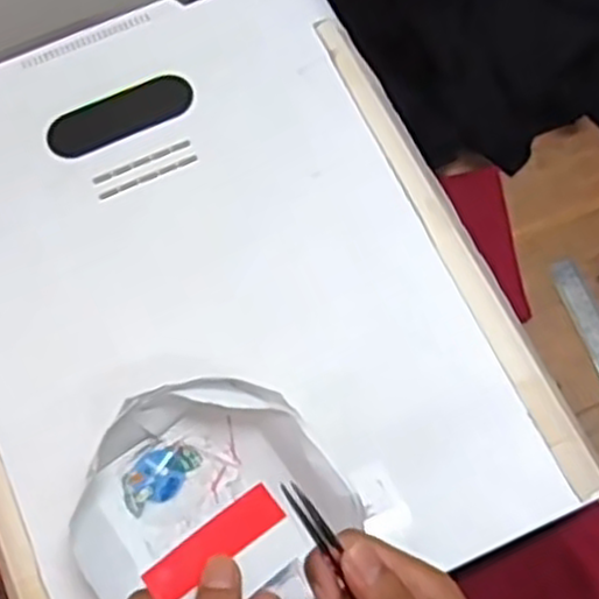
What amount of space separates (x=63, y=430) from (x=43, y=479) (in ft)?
0.118

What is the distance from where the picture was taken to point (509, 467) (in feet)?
1.862

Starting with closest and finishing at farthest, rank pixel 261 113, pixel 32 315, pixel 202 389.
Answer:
1. pixel 202 389
2. pixel 32 315
3. pixel 261 113

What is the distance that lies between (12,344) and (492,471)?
352 millimetres

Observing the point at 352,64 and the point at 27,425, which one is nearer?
the point at 27,425

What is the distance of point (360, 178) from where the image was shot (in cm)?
65.2

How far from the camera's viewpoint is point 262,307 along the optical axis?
0.615 m

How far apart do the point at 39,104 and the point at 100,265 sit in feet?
0.509

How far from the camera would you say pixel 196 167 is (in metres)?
0.659

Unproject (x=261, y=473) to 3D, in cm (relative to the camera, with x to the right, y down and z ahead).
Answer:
(-2.6, 11.7, 56.1)

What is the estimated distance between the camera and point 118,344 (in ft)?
1.993

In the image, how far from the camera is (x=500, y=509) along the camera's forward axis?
561 millimetres

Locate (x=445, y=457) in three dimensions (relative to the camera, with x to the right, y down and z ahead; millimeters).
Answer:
(100, 108, 571)

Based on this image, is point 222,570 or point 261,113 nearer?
point 222,570

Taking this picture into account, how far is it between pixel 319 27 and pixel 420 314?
0.872 ft

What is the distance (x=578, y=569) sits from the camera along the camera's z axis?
60.9 centimetres

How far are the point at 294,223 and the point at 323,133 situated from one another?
8.0 centimetres

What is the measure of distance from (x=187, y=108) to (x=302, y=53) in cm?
10.5

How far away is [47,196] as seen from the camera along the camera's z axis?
2.141 feet

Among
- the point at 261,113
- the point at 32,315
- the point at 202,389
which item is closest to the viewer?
the point at 202,389

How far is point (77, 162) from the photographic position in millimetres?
664

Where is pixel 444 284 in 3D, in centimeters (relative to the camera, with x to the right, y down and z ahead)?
(10.6, -1.0, 61.9)

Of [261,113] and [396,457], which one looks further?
[261,113]
